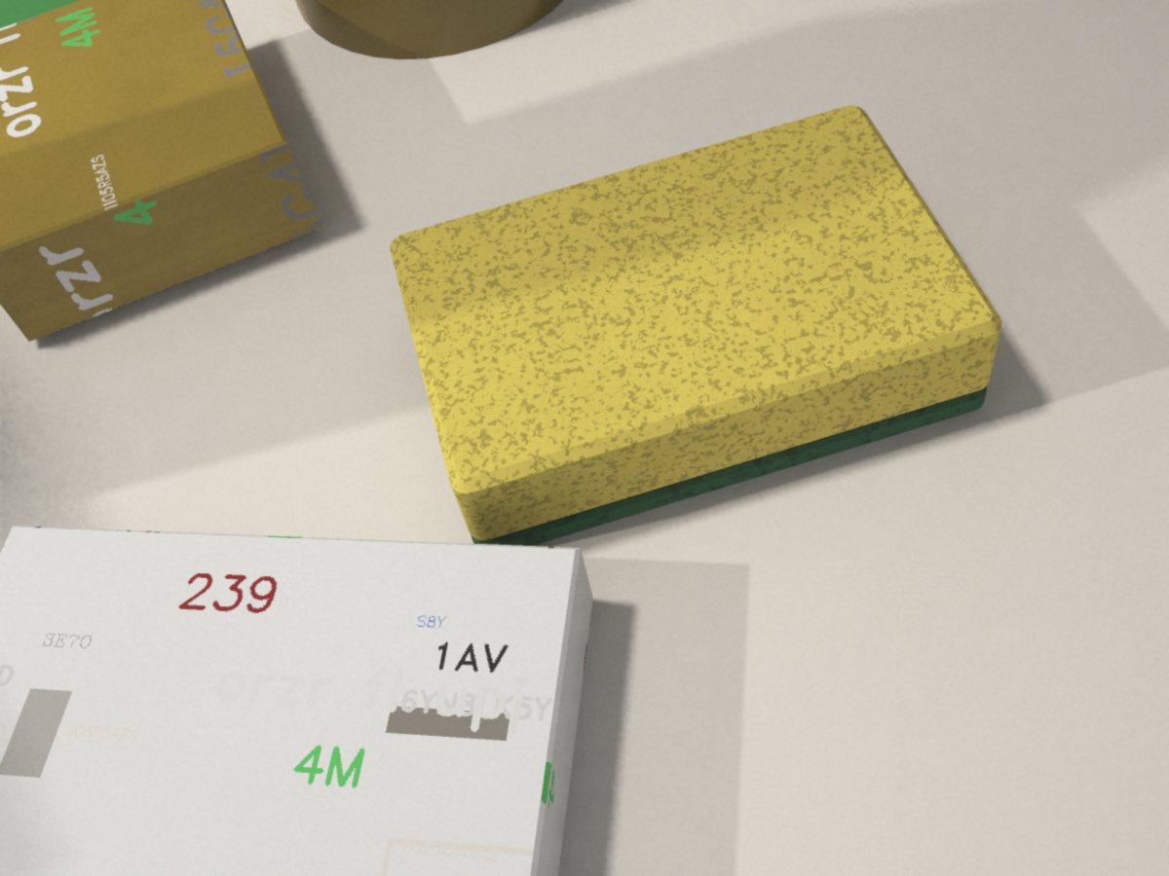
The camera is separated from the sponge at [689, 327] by 24 cm.
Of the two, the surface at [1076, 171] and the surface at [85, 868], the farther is the surface at [1076, 171].
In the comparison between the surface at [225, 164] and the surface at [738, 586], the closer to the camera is the surface at [738, 586].
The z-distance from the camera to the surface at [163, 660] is 22 cm.
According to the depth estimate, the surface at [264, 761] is 21 cm from the camera.
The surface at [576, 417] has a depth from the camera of 23 cm.
